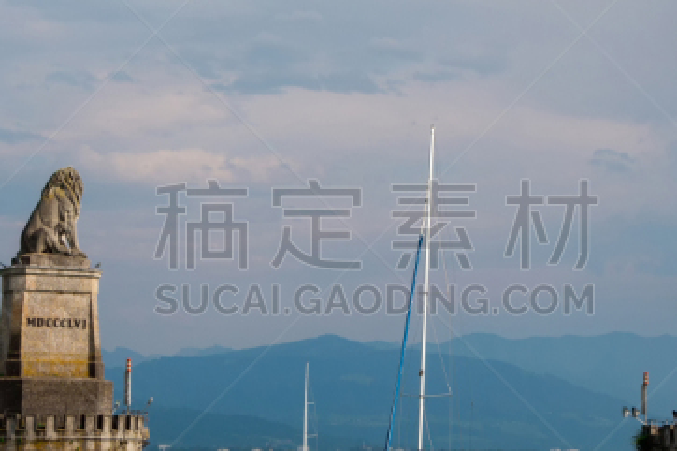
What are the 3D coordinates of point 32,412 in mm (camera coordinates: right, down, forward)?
(-15236, 9339, 77098)

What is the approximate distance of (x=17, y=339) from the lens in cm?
7768

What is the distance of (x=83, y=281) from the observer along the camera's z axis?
78971 millimetres

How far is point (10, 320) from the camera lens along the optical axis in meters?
78.1

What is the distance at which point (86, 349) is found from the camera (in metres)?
79.0

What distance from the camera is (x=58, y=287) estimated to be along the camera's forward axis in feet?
257

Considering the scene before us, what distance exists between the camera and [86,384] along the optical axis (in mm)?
78250

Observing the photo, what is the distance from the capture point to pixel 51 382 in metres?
77.4

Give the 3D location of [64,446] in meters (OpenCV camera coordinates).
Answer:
(-13.76, 11.11, 77.66)

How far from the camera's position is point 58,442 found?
255 ft

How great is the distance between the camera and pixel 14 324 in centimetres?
7795
